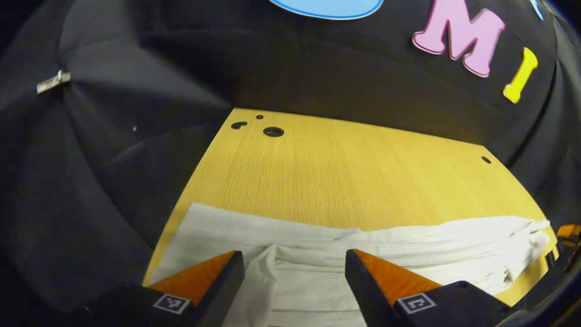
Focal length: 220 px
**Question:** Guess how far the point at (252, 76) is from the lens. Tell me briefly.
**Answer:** The camera sees the point at (252, 76) at a depth of 52.8 cm.

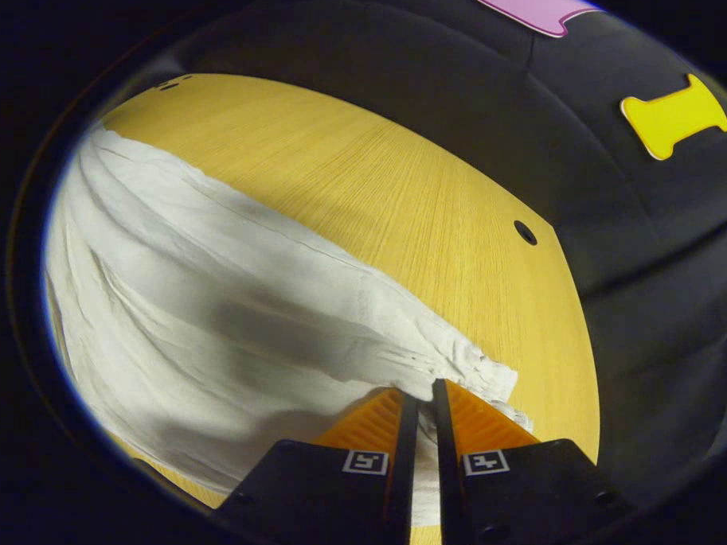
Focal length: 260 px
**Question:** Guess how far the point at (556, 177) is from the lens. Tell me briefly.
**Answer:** The camera sees the point at (556, 177) at a depth of 42.0 cm.

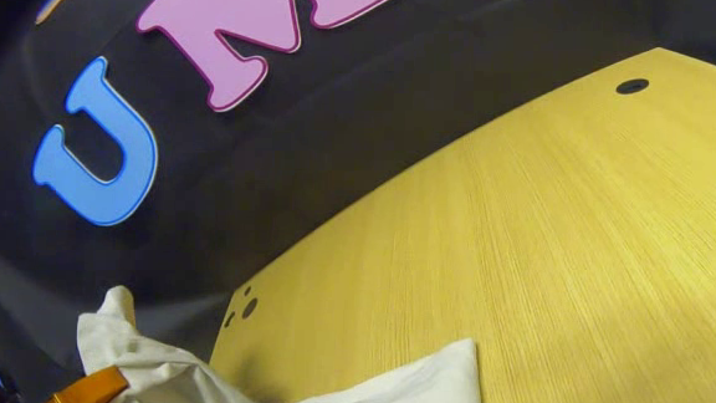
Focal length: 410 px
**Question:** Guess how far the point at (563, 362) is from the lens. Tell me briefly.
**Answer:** The camera sees the point at (563, 362) at a depth of 24.4 cm.

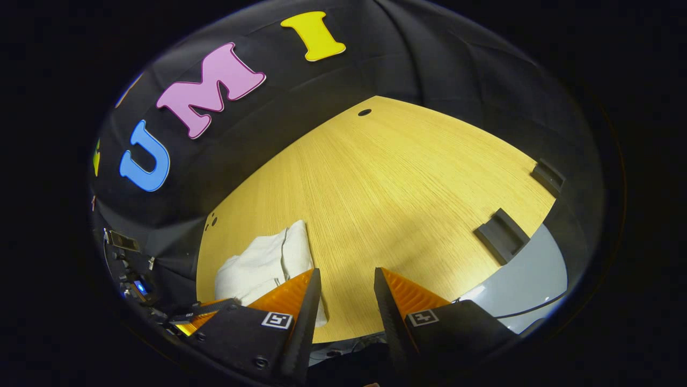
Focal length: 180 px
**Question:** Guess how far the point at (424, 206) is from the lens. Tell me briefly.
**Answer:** The camera sees the point at (424, 206) at a depth of 24.8 cm.

